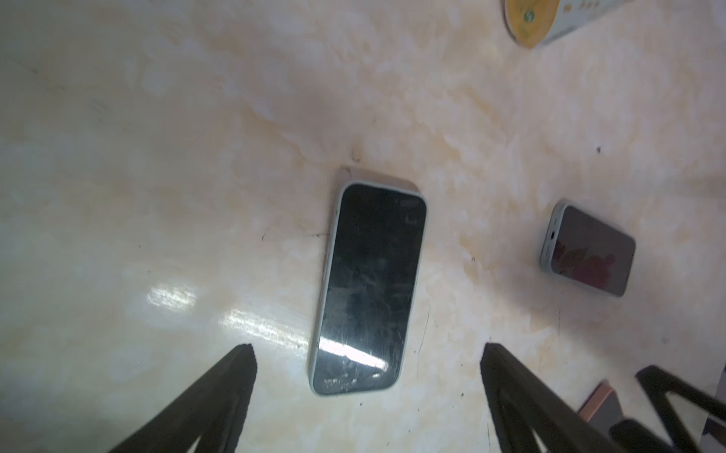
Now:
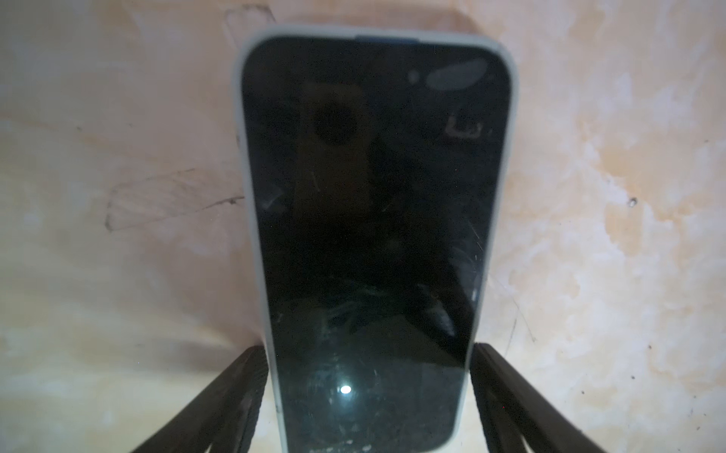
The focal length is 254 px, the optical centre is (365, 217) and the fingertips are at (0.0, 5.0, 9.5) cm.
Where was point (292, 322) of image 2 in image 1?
[336, 291]
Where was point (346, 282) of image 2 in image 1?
[362, 276]
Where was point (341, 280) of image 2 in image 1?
[360, 274]
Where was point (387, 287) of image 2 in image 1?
[377, 281]
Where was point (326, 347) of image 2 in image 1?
[346, 311]
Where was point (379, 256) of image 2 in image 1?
[376, 265]
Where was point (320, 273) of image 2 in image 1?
[352, 270]
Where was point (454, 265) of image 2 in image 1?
[405, 274]
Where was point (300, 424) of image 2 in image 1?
[323, 359]
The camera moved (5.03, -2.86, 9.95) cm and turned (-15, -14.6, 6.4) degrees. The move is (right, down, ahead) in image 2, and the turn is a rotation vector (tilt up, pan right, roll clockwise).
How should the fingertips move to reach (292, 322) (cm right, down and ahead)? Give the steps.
Same point in image 1: (336, 291)
Lens distortion: small
Corrected for the turn = (336, 291) rotated by (15, 14.6, -6.4) degrees = (406, 222)
Disparity in x = 406 - 292 = 114 px
Pixels from centre = 406 - 365 = 41 px
Depth = (focal length * move right - pixels from centre * move ahead) / disparity = (254 * 5.03 - 41 * 9.95) / 114 = (1277.62 - 407.95) / 114 = 869.67 / 114 = 7.6 cm
Right of the camera ≈ -2.2 cm
Down from the camera ≈ 3.0 cm
Offset = (right, down, depth) - fingertips = (-2.2, 3.0, 7.6) - (0.0, 5.0, 9.5) = (-2.2, -2.0, -1.9) cm
If I closed now, would that point be between the fingertips? no
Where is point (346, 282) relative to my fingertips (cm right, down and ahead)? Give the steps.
Same point in image 1: (362, 276)
Lens distortion: small
Corrected for the turn = (362, 276) rotated by (15, 14.6, -6.4) degrees = (430, 205)
Disparity in x = 430 - 346 = 84 px
Pixels from centre = 430 - 365 = 65 px
Depth = (focal length * move right - pixels from centre * move ahead) / disparity = (254 * 5.03 - 65 * 9.95) / 84 = (1277.62 - 646.75) / 84 = 630.87 / 84 = 7.5 cm
Right of the camera = (x - centre x) * depth / focal length = (346 - 365) * 7.5 / 254 = -0.6 cm
Down from the camera = (y - centre y) * depth / focal length = (282 - 217) * 7.5 / 254 = 1.9 cm
Offset = (right, down, depth) - fingertips = (-0.6, 1.9, 7.5) - (0.0, 5.0, 9.5) = (-0.6, -3.1, -2.0) cm
If I closed now, would that point be between the fingertips? no
